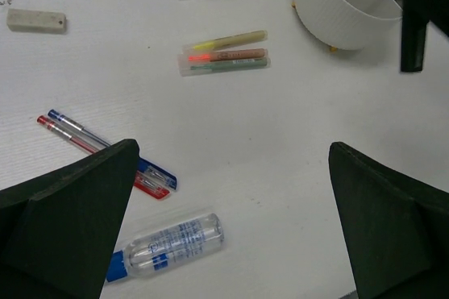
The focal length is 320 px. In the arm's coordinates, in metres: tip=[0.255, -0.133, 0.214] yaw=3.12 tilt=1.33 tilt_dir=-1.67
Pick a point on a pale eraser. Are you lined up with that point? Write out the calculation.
Pale eraser: at (19, 20)
Where the gripper would land if lowered straight down: (179, 204)
Offset right in the image ≈ -0.188 m
Offset up in the image ≈ 0.178 m
Image right, in the arm's axes = (cos(yaw), sin(yaw)) = (cos(3.12), sin(3.12)) = (-1.000, 0.022)
Image up, in the arm's axes = (-sin(yaw), cos(yaw)) = (-0.022, -1.000)
Move = offset right × image right + offset up × image up = -0.188 × (-1.000, 0.022) + 0.178 × (-0.022, -1.000) = (0.184, -0.182) m
New position = tip + move = (0.255, -0.133) + (0.184, -0.182) = (0.439, -0.315) m
Length of the move = √(0.184² + (-0.182)²) = 0.259 m
Lined up (within 0.02 m)? 0.259 ≥ 0.02, so no
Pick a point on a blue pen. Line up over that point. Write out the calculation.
Blue pen: at (147, 168)
Where the gripper would land if lowered straight down: (179, 204)
Offset right in the image ≈ -0.037 m
Offset up in the image ≈ 0.032 m
Image right, in the arm's axes = (cos(yaw), sin(yaw)) = (cos(3.12), sin(3.12)) = (-1.000, 0.022)
Image up, in the arm's axes = (-sin(yaw), cos(yaw)) = (-0.022, -1.000)
Move = offset right × image right + offset up × image up = -0.037 × (-1.000, 0.022) + 0.032 × (-0.022, -1.000) = (0.036, -0.033) m
New position = tip + move = (0.255, -0.133) + (0.036, -0.033) = (0.291, -0.166) m
Length of the move = √(0.036² + (-0.033)²) = 0.049 m
Lined up before the move (within 0.02 m)? 0.049 ≥ 0.02, so no
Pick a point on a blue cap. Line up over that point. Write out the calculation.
Blue cap: at (116, 271)
Where the gripper would land if lowered straight down: (179, 204)
Offset right in the image ≈ -0.051 m
Offset up in the image ≈ -0.061 m
Image right, in the arm's axes = (cos(yaw), sin(yaw)) = (cos(3.12), sin(3.12)) = (-1.000, 0.022)
Image up, in the arm's axes = (-sin(yaw), cos(yaw)) = (-0.022, -1.000)
Move = offset right × image right + offset up × image up = -0.051 × (-1.000, 0.022) + (-0.061) × (-0.022, -1.000) = (0.052, 0.060) m
New position = tip + move = (0.255, -0.133) + (0.052, 0.060) = (0.307, -0.073) m
Length of the move = √(0.052² + 0.060²) = 0.079 m
Lined up before the move (within 0.02 m)? 0.079 ≥ 0.02, so no
